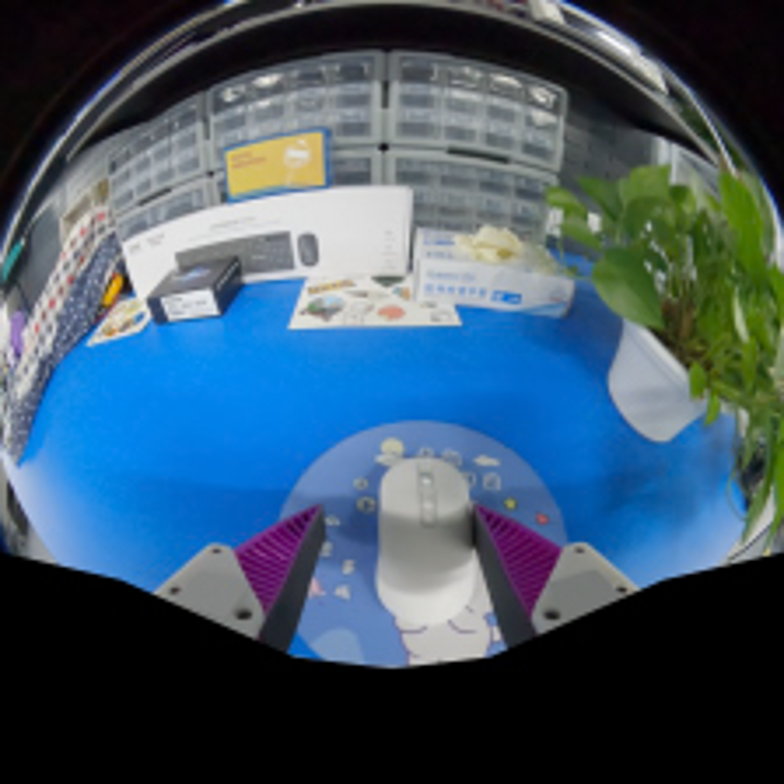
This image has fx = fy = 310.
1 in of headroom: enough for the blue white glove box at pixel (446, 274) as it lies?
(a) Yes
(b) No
(b) No
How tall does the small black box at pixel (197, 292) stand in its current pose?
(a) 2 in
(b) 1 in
(a) 2 in
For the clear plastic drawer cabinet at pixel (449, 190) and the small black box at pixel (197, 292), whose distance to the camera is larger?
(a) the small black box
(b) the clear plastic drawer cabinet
(b) the clear plastic drawer cabinet
